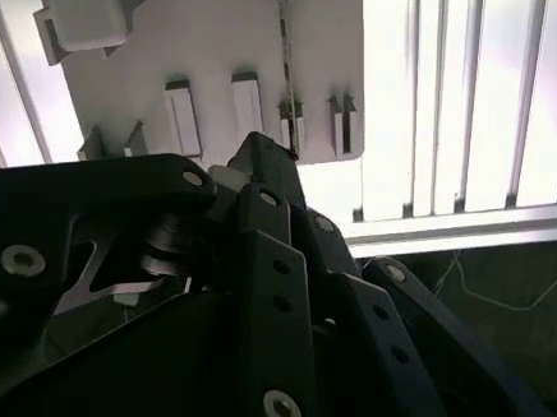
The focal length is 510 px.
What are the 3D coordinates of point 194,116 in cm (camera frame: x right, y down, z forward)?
(-5.9, -6.5, 35.3)

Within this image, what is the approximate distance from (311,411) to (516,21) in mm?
346

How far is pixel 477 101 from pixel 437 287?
3.988ft

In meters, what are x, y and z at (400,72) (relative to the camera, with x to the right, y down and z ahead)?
(0.084, -0.095, 0.357)

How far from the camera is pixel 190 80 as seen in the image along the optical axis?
0.34 m

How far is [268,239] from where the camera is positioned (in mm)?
102

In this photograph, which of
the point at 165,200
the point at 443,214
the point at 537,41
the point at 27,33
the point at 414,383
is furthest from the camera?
the point at 443,214

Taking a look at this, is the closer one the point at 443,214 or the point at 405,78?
the point at 405,78

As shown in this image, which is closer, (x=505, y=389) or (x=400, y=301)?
(x=505, y=389)

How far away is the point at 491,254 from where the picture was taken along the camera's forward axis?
145.7cm

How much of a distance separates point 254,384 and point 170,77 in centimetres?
30.5

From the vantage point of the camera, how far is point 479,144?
39.0 centimetres

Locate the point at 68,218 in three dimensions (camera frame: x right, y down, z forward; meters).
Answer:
(-0.036, 0.002, 0.084)

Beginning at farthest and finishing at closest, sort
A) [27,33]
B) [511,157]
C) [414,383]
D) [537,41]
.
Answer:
[511,157]
[537,41]
[27,33]
[414,383]

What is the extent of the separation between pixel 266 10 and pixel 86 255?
26.5 centimetres

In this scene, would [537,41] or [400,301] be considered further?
[537,41]

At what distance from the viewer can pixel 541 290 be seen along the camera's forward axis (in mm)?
1529

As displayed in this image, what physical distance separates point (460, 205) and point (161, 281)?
1.158 feet

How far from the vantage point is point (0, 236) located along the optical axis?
2.86 inches

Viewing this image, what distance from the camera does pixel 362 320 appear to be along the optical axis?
9.3 cm

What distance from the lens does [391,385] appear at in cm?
7.9

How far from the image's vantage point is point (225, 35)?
329 mm

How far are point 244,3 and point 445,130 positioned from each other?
17.4 cm
